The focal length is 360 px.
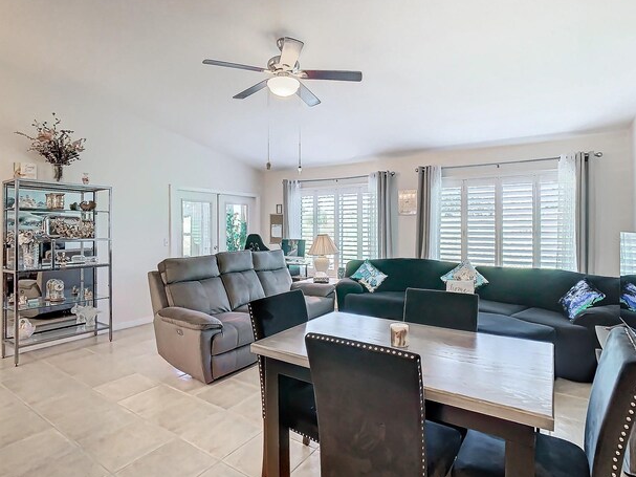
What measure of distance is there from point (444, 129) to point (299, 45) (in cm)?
262

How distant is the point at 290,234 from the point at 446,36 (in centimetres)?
448

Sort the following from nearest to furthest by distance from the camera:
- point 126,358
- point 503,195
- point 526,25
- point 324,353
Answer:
point 324,353, point 526,25, point 126,358, point 503,195

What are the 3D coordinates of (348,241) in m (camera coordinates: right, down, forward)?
(0.53, 0.05, 6.18)

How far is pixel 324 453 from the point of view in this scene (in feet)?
4.75

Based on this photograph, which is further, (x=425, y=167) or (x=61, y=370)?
(x=425, y=167)

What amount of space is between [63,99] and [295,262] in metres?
3.83

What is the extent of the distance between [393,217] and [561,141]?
2.35 metres

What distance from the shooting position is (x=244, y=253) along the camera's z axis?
449 centimetres

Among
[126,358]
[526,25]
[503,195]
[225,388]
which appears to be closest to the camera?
[526,25]

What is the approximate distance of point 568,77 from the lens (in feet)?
10.2

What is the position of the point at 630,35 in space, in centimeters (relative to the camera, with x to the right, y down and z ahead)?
(222, -145, 252)

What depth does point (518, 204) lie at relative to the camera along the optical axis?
4.68 meters

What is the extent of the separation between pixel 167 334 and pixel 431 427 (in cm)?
264

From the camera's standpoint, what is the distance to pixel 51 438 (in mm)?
2373

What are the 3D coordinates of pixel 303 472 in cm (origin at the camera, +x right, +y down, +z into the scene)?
(-8, 135, 205)

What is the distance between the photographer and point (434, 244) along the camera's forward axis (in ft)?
16.9

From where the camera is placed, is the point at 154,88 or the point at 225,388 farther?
the point at 154,88

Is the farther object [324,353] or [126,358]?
[126,358]

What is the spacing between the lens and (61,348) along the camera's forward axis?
4128 millimetres

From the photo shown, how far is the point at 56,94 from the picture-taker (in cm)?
420

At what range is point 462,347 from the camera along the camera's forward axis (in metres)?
1.77

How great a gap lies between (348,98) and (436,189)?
202 cm
